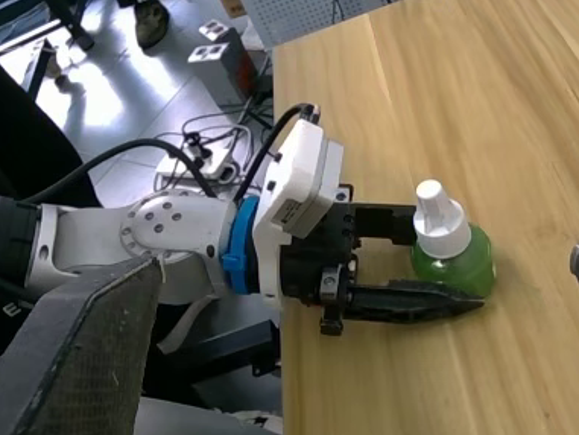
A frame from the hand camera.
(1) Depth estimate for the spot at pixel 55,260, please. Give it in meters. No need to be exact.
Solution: Around 0.33 meters
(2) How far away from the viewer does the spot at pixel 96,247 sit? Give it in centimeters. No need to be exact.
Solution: Around 33 centimeters
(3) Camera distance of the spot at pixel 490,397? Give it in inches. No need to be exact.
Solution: Around 11 inches
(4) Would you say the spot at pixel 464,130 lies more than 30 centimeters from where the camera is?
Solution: Yep
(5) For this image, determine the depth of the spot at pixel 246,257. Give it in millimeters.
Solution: Around 320 millimeters
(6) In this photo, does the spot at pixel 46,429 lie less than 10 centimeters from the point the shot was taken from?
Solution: Yep
